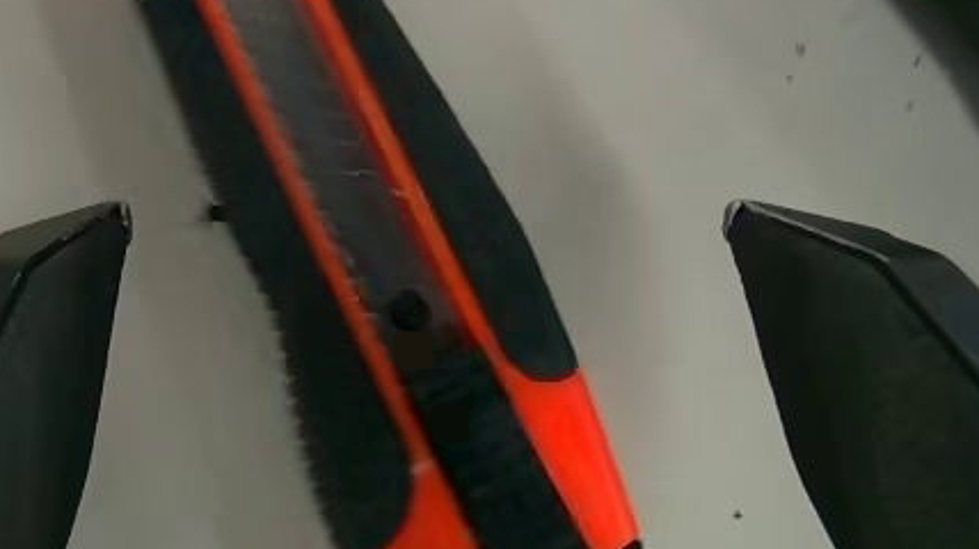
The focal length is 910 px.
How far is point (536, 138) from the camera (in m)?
0.125
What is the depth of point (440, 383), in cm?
9.9
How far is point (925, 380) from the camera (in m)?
0.070
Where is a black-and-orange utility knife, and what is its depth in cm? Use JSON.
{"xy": [474, 499], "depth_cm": 9.6}
